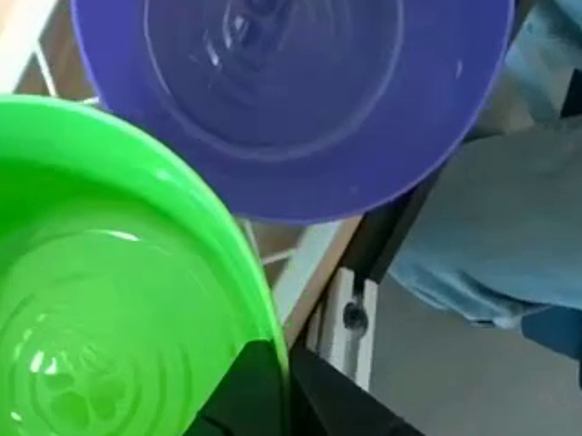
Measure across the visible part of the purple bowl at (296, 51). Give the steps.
Real size ≈ 11.2 cm
Opposite edges: (92, 78), (493, 78)
Size in pixels = 493 - 92 = 401 px
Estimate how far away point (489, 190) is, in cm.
48.9
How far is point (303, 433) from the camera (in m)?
0.09
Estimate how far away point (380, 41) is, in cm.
19.8
